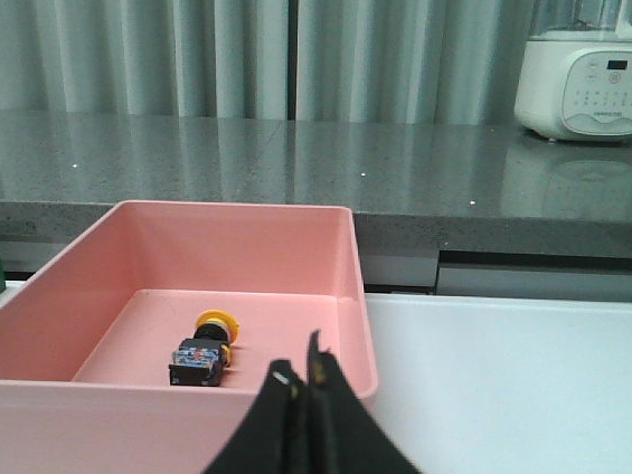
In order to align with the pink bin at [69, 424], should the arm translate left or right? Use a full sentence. Horizontally, the pink bin at [69, 424] is offset from the gripper to the left.
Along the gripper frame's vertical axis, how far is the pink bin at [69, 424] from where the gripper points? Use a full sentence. For the arm to point straight at the pink bin at [69, 424], its up/down shift in the gripper's own frame is 4.6 in down.
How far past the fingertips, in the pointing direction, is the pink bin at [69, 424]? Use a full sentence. The approach depth from the fingertips to the pink bin at [69, 424] is about 5.6 in.
